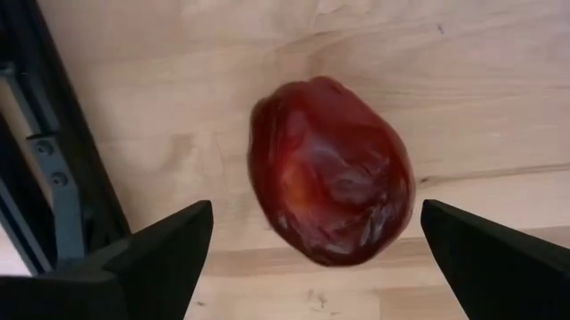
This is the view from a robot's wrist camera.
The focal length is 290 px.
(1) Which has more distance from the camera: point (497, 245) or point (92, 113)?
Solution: Point (92, 113)
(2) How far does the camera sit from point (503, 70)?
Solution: ~15.4 centimetres
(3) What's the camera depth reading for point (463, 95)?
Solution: ~16.0 centimetres
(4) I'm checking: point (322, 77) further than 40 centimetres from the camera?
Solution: No
